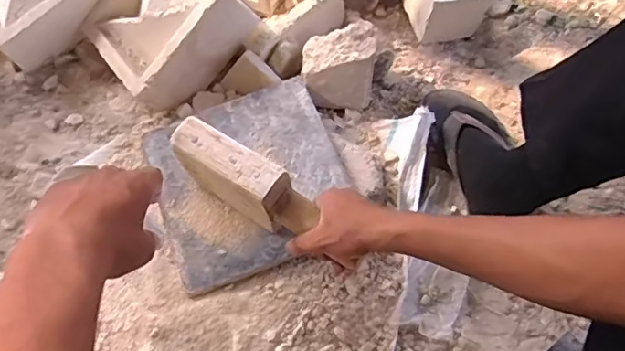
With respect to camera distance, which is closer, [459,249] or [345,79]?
[459,249]

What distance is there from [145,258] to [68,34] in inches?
22.56

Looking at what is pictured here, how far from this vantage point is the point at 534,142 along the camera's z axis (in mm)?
588

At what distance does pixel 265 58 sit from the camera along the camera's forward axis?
0.81 metres

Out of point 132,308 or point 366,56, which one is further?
point 366,56

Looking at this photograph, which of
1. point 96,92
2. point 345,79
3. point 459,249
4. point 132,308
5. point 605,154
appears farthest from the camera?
point 96,92

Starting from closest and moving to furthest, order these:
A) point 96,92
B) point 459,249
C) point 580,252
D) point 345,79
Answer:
1. point 580,252
2. point 459,249
3. point 345,79
4. point 96,92

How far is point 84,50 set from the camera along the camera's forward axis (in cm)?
88.4

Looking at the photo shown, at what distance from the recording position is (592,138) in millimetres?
529

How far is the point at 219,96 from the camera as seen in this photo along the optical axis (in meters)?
0.82

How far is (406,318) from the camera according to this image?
69.6 cm

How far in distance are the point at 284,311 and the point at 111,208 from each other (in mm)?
337

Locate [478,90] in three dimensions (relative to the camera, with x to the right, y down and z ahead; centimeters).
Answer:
(26.3, -13.5, 85.6)

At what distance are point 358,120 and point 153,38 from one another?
0.33m

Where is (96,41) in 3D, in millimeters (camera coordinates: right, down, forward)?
(-335, -208, 839)

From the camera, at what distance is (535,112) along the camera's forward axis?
594mm

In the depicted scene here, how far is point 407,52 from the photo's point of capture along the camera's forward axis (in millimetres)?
896

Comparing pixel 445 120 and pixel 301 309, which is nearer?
pixel 301 309

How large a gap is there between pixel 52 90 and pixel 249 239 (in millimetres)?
436

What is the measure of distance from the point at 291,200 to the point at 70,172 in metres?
0.34

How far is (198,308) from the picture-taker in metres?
0.65

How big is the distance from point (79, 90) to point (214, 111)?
10.38 inches

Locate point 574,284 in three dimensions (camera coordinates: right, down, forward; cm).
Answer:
(20.1, 8.4, 41.5)
